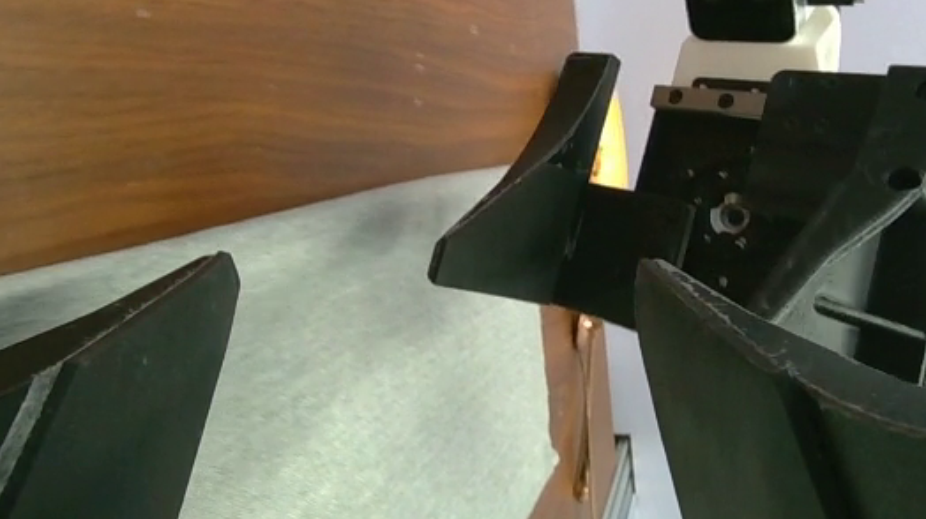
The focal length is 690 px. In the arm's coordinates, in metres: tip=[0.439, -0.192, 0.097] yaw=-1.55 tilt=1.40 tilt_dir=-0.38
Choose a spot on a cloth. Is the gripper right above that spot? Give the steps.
Cloth: at (375, 445)
Spot straight below the gripper: (130, 290)
Error right in the image ≈ 0.137 m
Error up in the image ≈ -0.051 m
Image right, in the arm's axes = (cos(yaw), sin(yaw)) = (cos(-1.55), sin(-1.55)) = (0.021, -1.000)
Image up, in the arm's axes = (-sin(yaw), cos(yaw)) = (1.000, 0.021)
Move = error right * image right + error up * image up = 0.137 * (0.021, -1.000) + (-0.051) * (1.000, 0.021) = (-0.048, -0.138) m
Target = tip + move = (0.439, -0.192) + (-0.048, -0.138) = (0.391, -0.330) m
Length of the move = sqrt((-0.048)^2 + (-0.138)^2) = 0.146 m
Lined up (within 0.02 m)? 0.146 >= 0.02, so no
